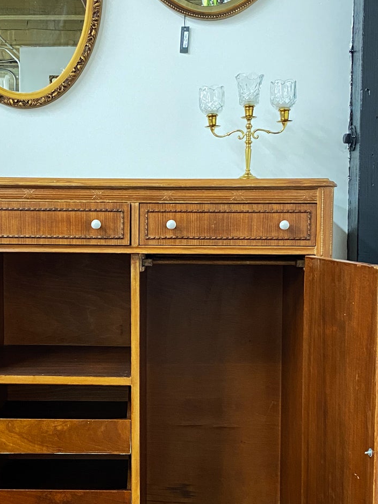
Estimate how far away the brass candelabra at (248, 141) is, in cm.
194.5
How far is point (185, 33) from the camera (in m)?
2.12
